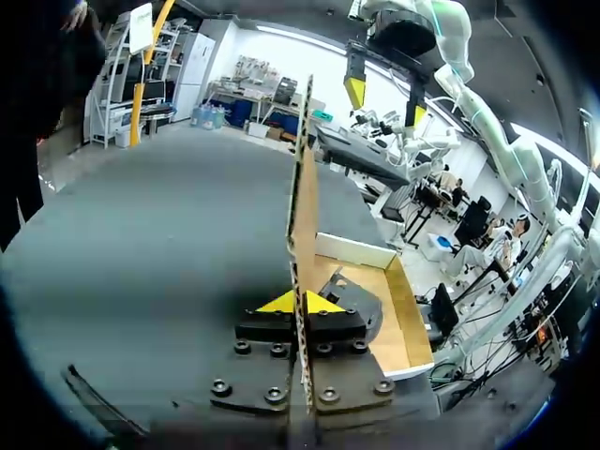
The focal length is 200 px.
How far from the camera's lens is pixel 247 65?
3527 mm

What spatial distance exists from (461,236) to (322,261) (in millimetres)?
3048

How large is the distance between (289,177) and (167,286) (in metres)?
0.397

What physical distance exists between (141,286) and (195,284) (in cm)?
6.5

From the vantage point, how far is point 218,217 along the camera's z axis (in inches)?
11.22

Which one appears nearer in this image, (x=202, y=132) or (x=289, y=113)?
(x=202, y=132)

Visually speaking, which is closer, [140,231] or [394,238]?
[140,231]

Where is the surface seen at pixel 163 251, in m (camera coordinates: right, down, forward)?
(-0.167, 0.038, 0.196)

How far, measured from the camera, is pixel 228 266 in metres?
0.221

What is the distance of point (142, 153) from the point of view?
1.152 ft

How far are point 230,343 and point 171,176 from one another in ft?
1.066

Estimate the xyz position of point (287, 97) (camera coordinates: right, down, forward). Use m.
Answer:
(-0.306, -2.636, 3.651)

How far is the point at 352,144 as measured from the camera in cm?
161.5

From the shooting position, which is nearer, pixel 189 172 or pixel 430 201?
pixel 189 172

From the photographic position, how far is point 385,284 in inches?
11.22

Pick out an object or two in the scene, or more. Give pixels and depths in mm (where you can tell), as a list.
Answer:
- stand [361, 304]: 218 mm
- tray [398, 300]: 249 mm
- lid [302, 187]

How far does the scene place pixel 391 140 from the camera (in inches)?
144.37

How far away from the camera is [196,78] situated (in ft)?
9.350
